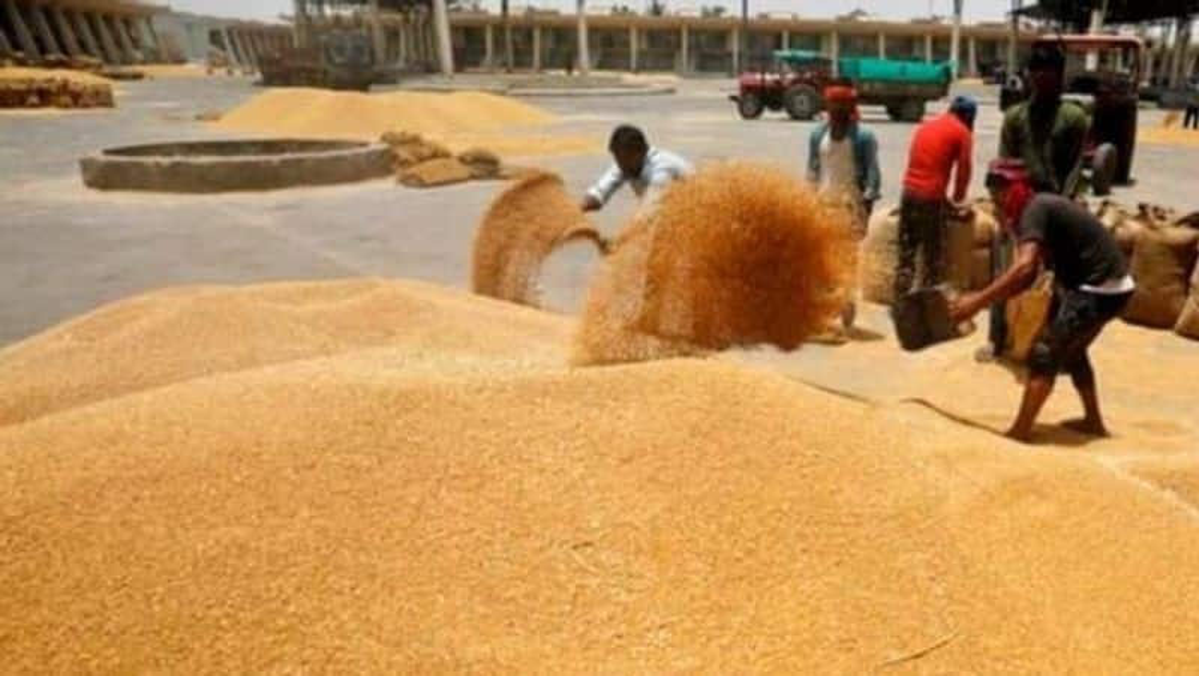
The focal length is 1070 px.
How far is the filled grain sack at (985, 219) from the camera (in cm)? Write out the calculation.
Endpoints: (982, 198), (989, 247)
Real size ≈ 28.3 cm
Size in the image = √((989 − 982)² + (247 − 198)²) = 49 px
Depth = focal length × real size ÷ size in the image = 1070 × 28.3 ÷ 49 = 618.0 cm
